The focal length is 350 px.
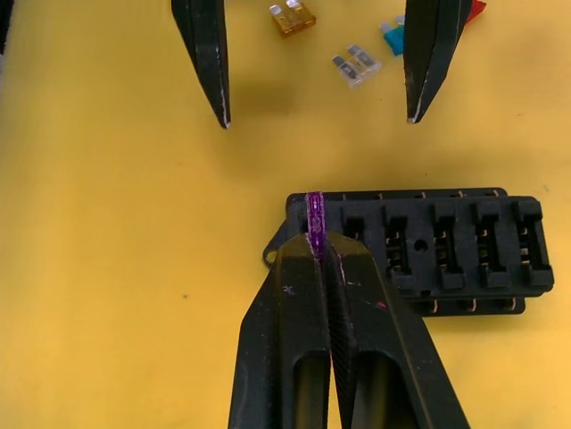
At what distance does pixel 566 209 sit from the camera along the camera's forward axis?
150 millimetres

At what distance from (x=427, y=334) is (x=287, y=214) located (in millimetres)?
68

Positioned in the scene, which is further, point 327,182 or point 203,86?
point 327,182

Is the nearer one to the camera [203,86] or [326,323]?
[326,323]

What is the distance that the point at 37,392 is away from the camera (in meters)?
0.131

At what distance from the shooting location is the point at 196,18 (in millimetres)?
110

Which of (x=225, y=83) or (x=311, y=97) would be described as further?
(x=311, y=97)

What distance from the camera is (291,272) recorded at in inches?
2.86

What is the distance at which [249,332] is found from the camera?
6.4 cm

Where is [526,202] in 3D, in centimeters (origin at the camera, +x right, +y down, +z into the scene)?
(8.3, -0.4, 11.8)

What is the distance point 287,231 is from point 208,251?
0.039 meters

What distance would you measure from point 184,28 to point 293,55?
6.9 centimetres

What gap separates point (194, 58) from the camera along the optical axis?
115mm

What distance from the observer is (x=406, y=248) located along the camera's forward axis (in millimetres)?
116

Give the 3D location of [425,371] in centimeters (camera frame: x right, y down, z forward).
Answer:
(2.3, 2.6, 5.7)

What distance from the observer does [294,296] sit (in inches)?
2.61

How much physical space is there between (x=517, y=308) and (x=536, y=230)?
32mm

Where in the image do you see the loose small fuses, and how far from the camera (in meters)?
(357,65), 0.166 meters
